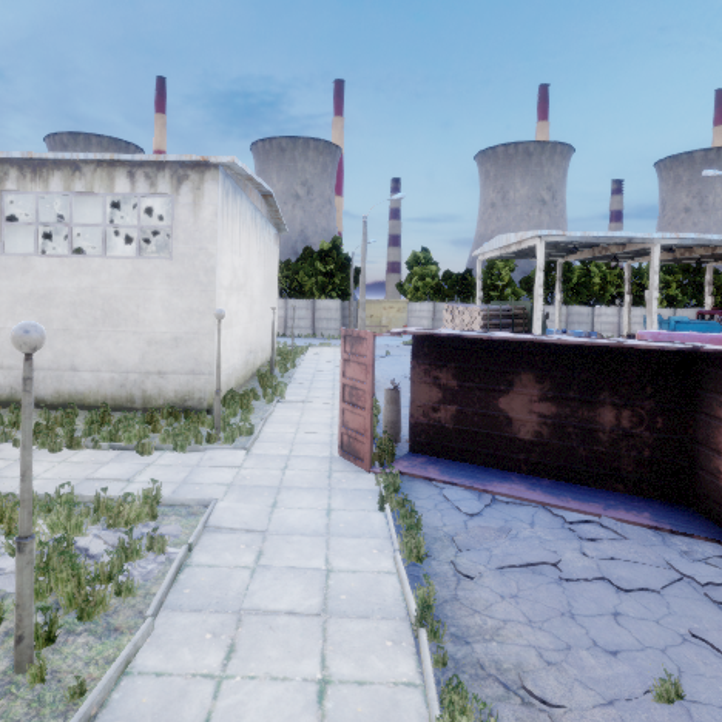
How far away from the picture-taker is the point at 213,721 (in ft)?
15.4

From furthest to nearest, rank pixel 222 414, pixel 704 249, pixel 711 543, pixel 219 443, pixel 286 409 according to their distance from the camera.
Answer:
pixel 704 249 > pixel 286 409 > pixel 222 414 > pixel 219 443 > pixel 711 543

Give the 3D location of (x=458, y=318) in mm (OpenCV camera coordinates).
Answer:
(6451, -2994, 33542)

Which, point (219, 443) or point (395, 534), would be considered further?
point (219, 443)

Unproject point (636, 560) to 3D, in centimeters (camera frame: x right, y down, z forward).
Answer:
(402, 288, 797)

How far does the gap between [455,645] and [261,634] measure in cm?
216

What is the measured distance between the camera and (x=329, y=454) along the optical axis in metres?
12.3

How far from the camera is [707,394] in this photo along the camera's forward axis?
9.28 metres

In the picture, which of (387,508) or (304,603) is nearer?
(304,603)

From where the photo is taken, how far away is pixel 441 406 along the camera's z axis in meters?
11.9

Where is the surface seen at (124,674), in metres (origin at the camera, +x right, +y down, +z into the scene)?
(-2.37, 3.09, 5.11)

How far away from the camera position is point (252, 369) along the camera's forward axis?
22.8 m

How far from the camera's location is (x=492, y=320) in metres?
33.2

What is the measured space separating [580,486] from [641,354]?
9.54ft

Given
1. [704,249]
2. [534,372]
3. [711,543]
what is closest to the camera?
[711,543]

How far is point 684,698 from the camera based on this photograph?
542 centimetres

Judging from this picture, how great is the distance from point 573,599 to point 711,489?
162 inches

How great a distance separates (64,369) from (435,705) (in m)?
14.9

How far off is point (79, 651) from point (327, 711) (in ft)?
8.87

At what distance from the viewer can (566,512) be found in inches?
375

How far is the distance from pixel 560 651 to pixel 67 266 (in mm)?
15869

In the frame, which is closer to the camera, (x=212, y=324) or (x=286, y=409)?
(x=212, y=324)

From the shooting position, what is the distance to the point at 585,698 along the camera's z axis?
17.4ft
